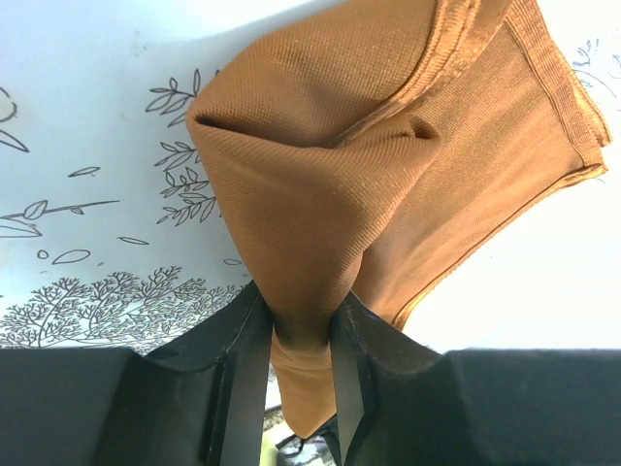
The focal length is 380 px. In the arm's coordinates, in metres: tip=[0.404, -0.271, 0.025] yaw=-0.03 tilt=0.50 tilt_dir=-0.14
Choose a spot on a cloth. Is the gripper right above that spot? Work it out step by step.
Cloth: pixel (378, 135)
Where the gripper would land: (292, 270)
Gap right in the image ≈ 0.019 m
Gap up in the image ≈ 0.070 m
Image right, in the arm's axes = (cos(yaw), sin(yaw)) = (cos(-0.03), sin(-0.03)) = (1.000, -0.030)
Image up, in the arm's axes = (-sin(yaw), cos(yaw)) = (0.030, 1.000)
Move = gap right × image right + gap up × image up = 0.019 × (1.000, -0.030) + 0.070 × (0.030, 1.000) = (0.021, 0.069) m
Target = tip + move = (0.404, -0.271) + (0.021, 0.069) = (0.425, -0.202) m
Distance to move = √(0.021² + 0.069²) = 0.072 m
Lined up (within 0.02 m)? 0.072 ≥ 0.02, so no
